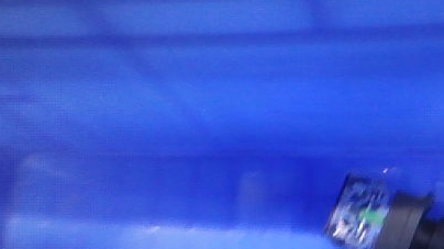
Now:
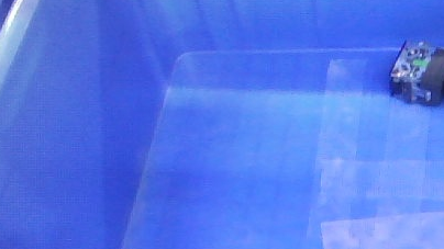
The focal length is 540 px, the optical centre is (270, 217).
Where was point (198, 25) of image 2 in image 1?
[31, 135]
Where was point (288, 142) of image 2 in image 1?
out of view
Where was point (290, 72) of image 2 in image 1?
[185, 192]
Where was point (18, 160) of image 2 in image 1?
out of view
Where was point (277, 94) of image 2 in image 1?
[167, 232]
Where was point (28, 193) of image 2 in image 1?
out of view
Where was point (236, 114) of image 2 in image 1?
out of view
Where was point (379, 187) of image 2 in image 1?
out of view
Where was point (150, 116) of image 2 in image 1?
out of view
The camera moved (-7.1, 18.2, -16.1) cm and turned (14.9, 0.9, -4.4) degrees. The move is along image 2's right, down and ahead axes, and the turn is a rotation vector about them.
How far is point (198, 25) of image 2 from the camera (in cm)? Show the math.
Match in image 1: (31, 135)
Lens distortion: small
With the camera's turn undone = (31, 135) rotated by (-14.9, -0.9, 4.4) degrees = (25, 258)
Parallax in y = 258 - 25 = 233 px
Pixels from centre = 258 - 217 = 41 px
Depth = (focal length * move down - pixels from centre * move ahead) / parallax = (540 * 18.2 - 41 * (-16.1)) / 233 = (9828 - (-660.1)) / 233 = 10488.1 / 233 = 45.0 cm
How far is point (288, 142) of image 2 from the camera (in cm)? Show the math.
Match in image 1: out of view, so can't triangulate
Estimated depth: about 43.0 cm
